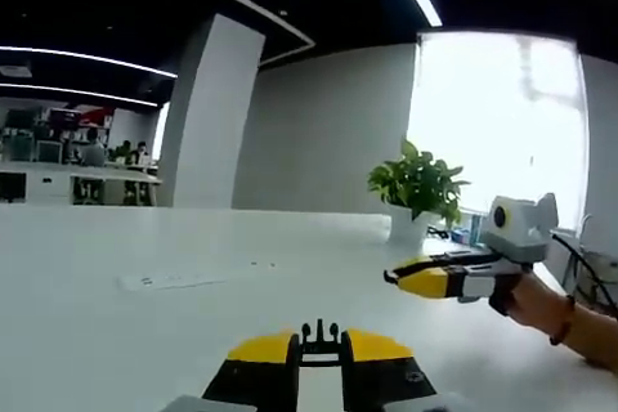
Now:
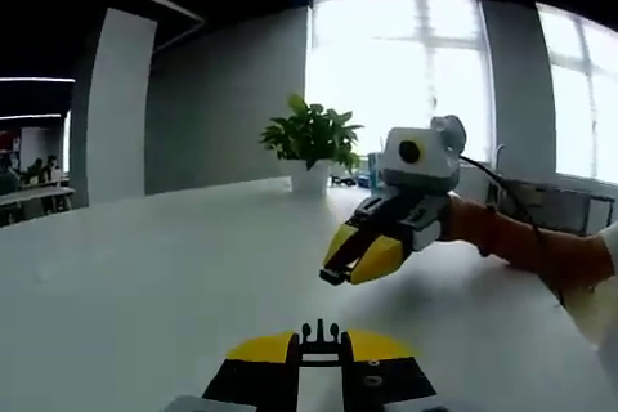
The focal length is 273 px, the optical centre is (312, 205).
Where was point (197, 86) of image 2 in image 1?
[300, 107]
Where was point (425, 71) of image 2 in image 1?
[525, 126]
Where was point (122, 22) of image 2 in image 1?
[230, 30]
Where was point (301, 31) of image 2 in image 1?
[409, 68]
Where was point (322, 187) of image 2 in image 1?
[420, 238]
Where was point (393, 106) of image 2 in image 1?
[492, 159]
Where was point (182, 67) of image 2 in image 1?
[286, 85]
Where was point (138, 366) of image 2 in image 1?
out of view
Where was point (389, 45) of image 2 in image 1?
[493, 95]
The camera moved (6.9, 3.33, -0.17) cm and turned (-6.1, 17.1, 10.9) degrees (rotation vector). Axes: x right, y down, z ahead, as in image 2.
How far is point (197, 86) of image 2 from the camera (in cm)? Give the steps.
Same point in image 1: (300, 107)
Lens distortion: too large to triangulate
Depth by eye ≈ 284.7 cm
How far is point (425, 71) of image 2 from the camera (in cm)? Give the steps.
Same point in image 1: (525, 126)
Lens distortion: too large to triangulate
Depth by eye ≈ 201.8 cm
